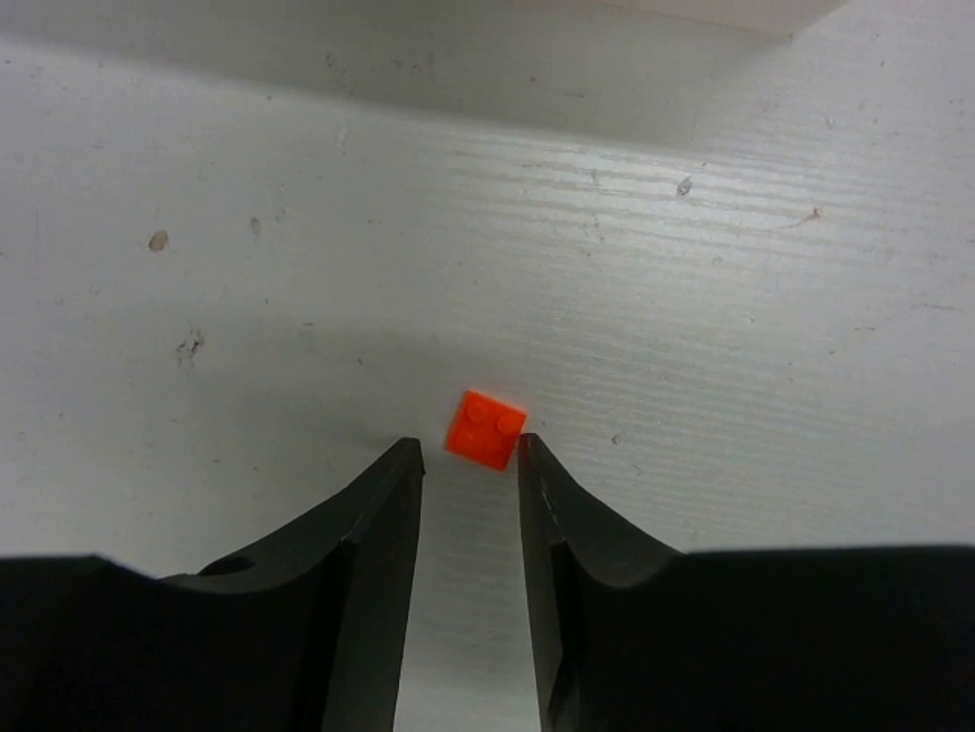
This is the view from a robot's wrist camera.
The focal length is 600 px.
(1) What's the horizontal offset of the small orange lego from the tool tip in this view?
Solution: Right by 4mm.
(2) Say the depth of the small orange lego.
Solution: 152mm.
